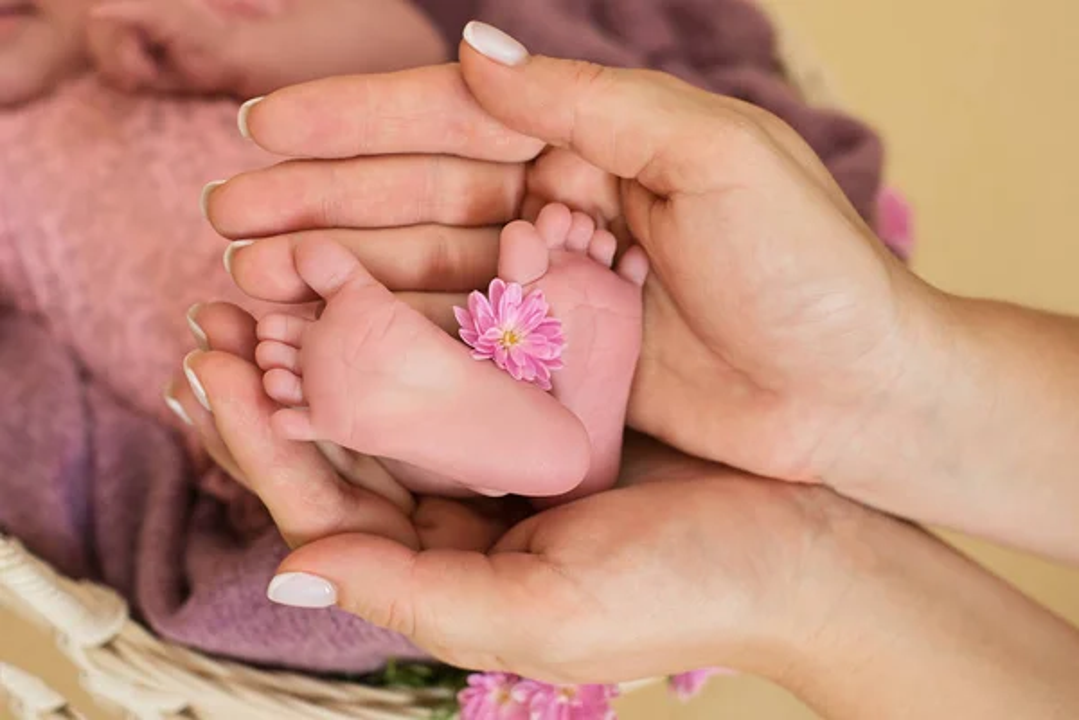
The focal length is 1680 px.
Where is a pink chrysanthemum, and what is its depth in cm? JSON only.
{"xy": [513, 332], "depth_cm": 40.6}
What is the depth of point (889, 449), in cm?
45.7
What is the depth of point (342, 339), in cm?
38.6
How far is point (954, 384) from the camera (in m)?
0.45
